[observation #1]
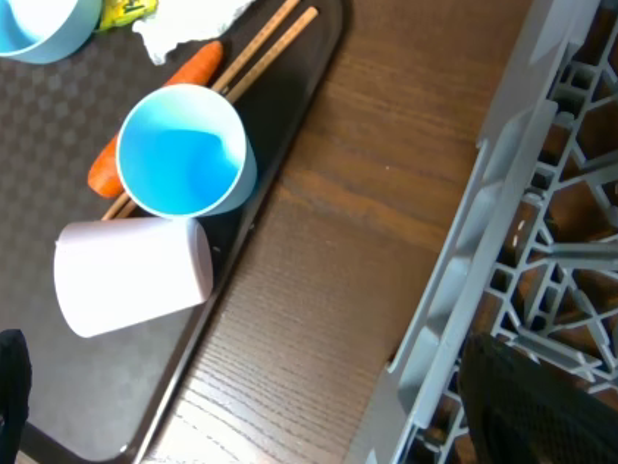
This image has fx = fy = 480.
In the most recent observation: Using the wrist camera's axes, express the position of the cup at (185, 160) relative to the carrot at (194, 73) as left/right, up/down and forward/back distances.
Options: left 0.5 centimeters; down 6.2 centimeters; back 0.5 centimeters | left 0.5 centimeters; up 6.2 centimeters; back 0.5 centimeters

left 0.5 centimeters; down 6.2 centimeters; back 0.5 centimeters

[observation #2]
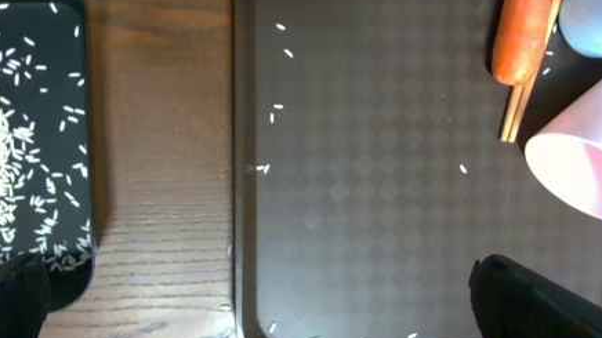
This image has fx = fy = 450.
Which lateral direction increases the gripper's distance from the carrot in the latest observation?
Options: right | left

left

